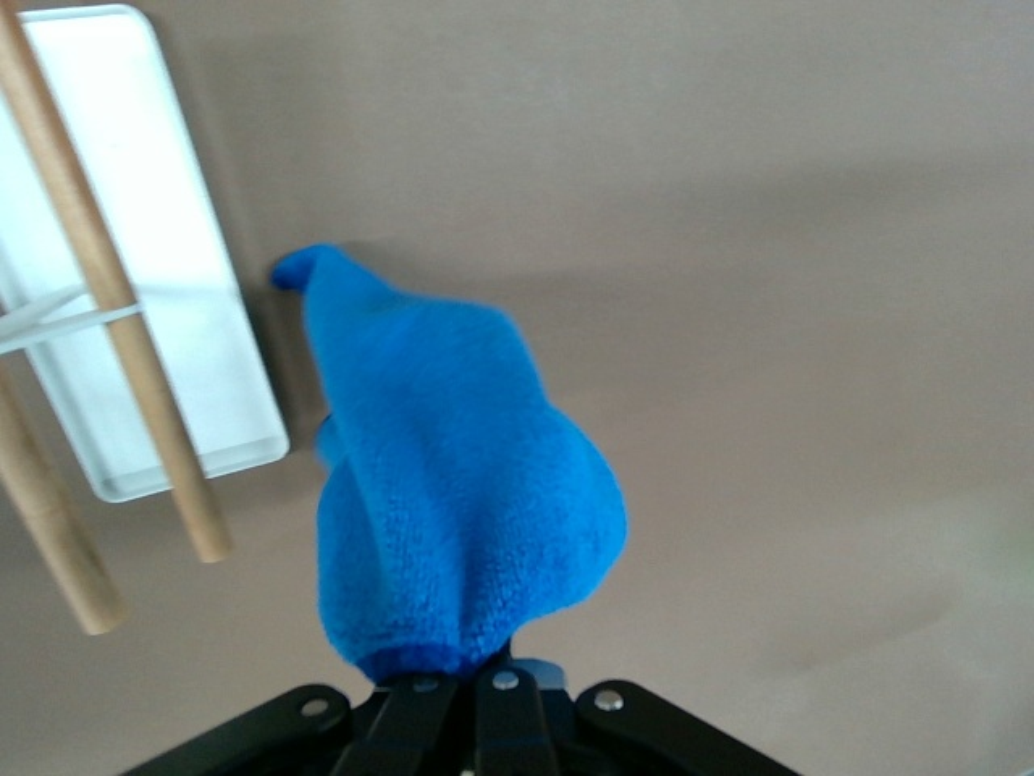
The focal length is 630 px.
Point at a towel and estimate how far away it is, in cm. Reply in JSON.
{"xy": [472, 510], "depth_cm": 14.0}
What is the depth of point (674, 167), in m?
0.401
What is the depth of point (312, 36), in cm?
31.9
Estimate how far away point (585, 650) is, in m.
0.511
